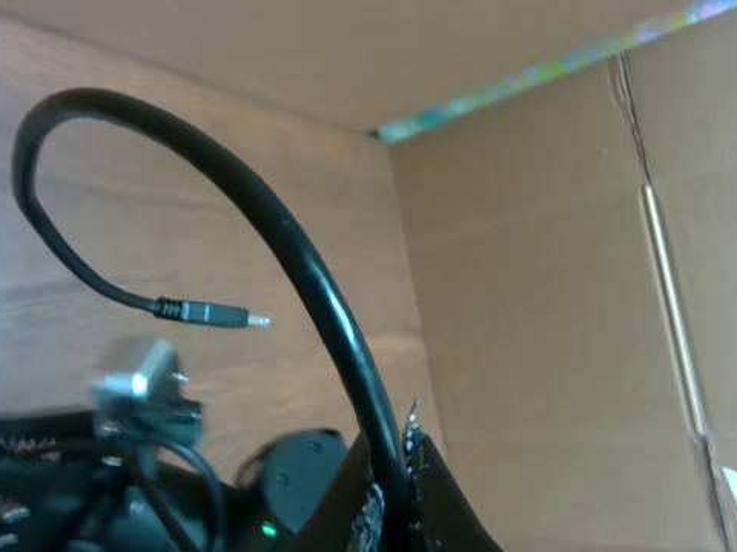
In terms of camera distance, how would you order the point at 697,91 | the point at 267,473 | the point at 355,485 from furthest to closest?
the point at 697,91 > the point at 267,473 > the point at 355,485

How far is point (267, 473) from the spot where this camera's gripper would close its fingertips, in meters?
0.17

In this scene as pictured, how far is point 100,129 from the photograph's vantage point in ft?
1.77

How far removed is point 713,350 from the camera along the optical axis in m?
0.69

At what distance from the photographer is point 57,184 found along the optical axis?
1.632 feet

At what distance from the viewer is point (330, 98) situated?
0.78 meters

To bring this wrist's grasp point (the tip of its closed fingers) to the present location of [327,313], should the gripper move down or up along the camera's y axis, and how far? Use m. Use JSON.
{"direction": "up", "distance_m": 0.028}

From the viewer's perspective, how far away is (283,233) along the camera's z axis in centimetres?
7.7

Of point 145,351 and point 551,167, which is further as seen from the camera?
point 551,167

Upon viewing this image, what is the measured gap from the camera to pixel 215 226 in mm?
634

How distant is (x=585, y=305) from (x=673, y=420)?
0.701 ft

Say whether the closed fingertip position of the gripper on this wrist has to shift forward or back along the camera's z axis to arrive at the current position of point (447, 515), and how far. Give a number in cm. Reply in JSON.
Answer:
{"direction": "back", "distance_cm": 3.4}

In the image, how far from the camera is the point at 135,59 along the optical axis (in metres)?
0.59

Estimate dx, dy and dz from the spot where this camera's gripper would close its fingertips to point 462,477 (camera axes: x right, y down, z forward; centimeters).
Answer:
(17.3, 34.7, 83.3)

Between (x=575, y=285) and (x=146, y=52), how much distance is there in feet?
2.26

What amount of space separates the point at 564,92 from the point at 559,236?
9.45 inches

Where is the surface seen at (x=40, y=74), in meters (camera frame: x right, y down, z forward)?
(-0.319, -0.197, 0.505)

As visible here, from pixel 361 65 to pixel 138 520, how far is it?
61.3 centimetres

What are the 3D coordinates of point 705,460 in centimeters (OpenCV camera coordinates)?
(49.7, 27.3, 69.9)

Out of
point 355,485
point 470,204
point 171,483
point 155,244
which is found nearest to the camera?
point 355,485

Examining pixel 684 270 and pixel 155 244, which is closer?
pixel 155 244

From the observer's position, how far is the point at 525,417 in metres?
0.85

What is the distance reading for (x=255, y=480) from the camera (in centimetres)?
24.9

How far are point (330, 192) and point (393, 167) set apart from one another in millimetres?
223

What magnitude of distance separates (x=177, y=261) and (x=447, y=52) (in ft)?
1.52

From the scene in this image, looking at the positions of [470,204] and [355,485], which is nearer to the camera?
[355,485]

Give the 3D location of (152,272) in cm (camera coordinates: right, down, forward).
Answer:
(-23.4, -0.4, 55.8)
